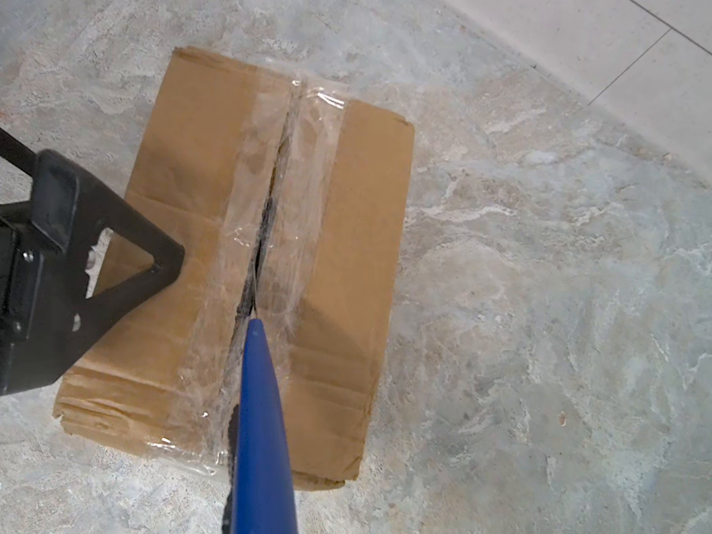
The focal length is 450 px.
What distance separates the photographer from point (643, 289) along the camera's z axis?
1.633 ft

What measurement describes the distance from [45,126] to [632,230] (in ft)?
1.802

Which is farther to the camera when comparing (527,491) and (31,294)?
(527,491)

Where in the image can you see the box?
(182, 194)

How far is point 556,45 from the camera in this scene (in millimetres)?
565

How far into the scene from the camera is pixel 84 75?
14.83 inches

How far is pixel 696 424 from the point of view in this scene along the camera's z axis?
0.462 m

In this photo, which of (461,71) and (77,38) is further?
(461,71)

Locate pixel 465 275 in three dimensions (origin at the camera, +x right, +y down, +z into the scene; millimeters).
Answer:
(91, 11, 435)

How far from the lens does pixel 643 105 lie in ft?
1.889

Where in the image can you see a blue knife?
[263,460]

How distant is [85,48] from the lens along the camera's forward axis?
15.24 inches

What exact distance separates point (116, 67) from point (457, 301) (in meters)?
0.356

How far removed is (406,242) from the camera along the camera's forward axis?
42.7cm

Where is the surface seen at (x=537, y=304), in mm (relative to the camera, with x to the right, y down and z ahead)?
(155, 37, 450)

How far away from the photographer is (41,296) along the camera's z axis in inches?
4.54

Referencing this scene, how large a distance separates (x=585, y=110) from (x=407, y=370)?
0.341 metres

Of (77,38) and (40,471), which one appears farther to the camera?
(77,38)

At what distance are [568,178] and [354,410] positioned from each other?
0.406 meters
